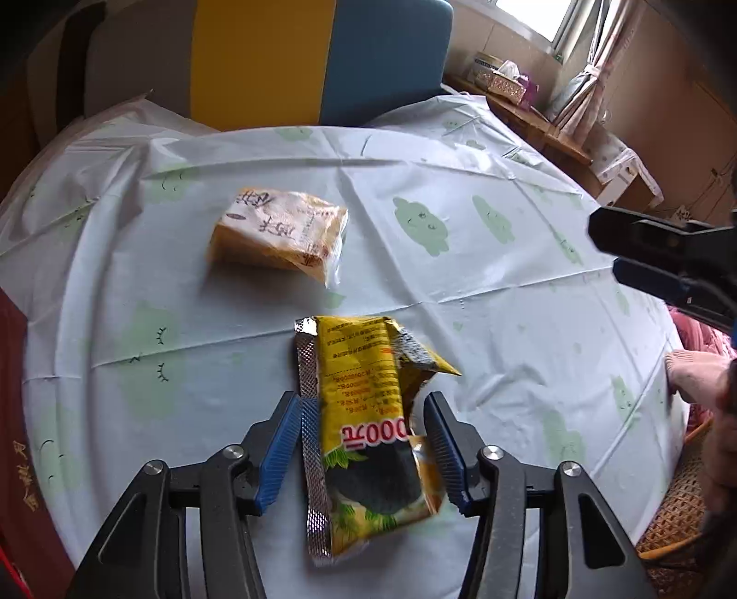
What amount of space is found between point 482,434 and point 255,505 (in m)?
0.127

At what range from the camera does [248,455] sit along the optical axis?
7.3 centimetres

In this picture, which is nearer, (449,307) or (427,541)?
(427,541)

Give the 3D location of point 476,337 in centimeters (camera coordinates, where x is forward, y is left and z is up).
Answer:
(17.6, -7.5, -1.0)

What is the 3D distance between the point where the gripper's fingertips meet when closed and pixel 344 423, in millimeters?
28

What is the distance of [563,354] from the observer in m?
0.188

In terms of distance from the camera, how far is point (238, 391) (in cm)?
12.4

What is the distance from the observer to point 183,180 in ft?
0.580

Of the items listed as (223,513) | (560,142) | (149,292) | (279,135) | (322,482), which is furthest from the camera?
(560,142)

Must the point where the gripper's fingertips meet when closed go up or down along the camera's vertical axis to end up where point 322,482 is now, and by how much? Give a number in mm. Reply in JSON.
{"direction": "down", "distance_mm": 29}

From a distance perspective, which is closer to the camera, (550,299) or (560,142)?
(550,299)

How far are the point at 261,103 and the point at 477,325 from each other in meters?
0.788

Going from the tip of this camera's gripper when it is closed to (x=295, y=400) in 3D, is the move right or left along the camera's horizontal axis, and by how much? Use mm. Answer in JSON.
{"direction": "left", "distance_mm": 26}

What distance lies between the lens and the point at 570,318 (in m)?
0.213

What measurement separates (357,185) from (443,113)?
0.637 metres

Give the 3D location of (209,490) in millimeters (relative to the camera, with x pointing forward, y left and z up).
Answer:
(57, 40, -44)

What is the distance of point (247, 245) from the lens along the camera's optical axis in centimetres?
14.2

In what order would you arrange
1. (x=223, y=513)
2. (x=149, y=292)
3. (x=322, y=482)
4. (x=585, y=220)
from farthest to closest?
(x=585, y=220) > (x=149, y=292) > (x=322, y=482) > (x=223, y=513)

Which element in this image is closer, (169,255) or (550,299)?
(169,255)

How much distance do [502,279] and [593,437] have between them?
0.503 feet

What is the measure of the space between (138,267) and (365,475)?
178mm

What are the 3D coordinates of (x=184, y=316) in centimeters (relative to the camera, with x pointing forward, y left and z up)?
(13.4, 9.8, 0.3)

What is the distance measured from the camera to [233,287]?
0.150 m

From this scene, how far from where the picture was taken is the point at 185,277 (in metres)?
0.145

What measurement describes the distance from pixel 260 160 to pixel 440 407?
24.3 centimetres

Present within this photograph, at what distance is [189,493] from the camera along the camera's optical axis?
6.0 cm

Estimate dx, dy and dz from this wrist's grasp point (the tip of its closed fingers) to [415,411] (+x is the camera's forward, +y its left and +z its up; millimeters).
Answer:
(10, -28, -12)
